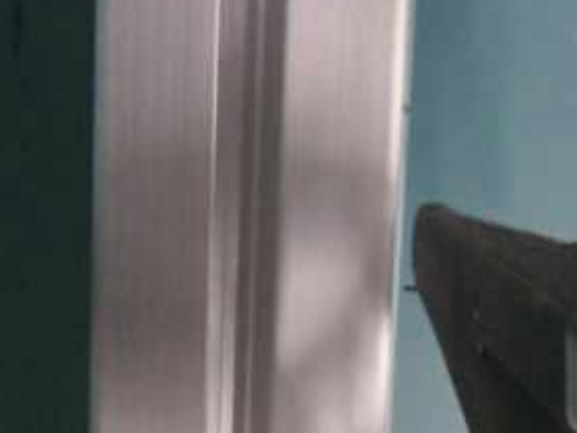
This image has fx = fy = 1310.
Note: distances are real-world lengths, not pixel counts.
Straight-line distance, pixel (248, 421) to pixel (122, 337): 1.7 cm.
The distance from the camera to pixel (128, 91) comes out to 13.3 cm.
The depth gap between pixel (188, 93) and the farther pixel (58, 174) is 5.2 cm.
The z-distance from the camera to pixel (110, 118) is 13.4 cm.
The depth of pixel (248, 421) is 14.3 cm.
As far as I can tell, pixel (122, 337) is 13.8 cm from the camera.
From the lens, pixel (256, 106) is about 13.6 cm away.
